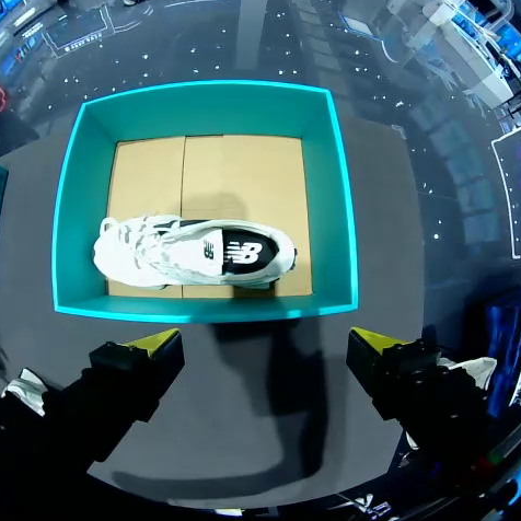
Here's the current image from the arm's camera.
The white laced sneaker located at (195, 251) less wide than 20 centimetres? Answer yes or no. Yes.
